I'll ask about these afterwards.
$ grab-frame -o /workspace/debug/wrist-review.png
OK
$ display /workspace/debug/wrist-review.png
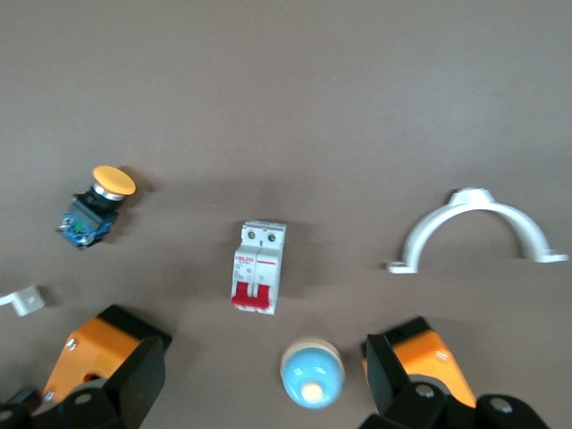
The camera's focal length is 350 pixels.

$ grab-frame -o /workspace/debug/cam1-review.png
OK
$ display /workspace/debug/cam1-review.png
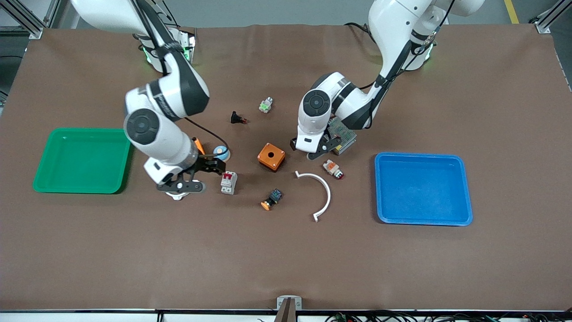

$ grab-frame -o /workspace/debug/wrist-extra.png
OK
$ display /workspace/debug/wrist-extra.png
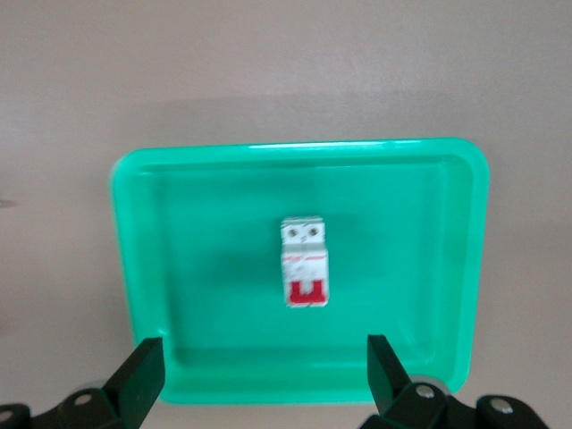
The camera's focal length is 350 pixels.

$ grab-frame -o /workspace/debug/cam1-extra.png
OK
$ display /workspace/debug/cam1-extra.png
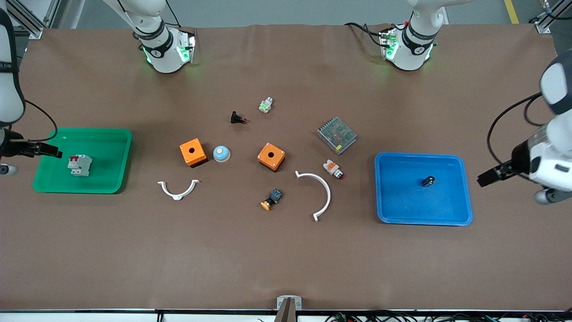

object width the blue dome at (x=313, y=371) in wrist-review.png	6.3 cm
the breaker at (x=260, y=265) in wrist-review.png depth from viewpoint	28.3 cm
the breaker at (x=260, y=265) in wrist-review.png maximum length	7.8 cm
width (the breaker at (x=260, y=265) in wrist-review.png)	3.9 cm
